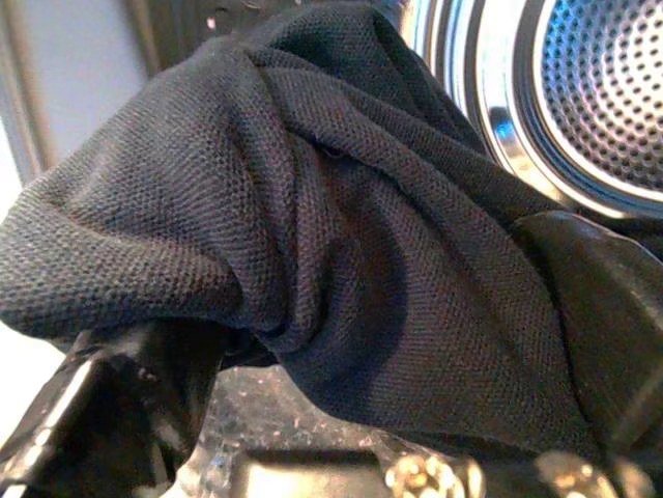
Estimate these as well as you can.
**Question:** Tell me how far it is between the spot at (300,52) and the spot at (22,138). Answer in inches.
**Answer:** 6.5in

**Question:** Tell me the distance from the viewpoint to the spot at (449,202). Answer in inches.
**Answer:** 3.0in

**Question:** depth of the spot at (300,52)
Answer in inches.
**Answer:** 3.5in

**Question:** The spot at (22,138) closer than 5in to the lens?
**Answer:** No

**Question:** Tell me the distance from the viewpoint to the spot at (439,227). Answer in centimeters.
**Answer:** 7.8cm

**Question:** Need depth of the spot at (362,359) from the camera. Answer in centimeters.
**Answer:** 7.3cm

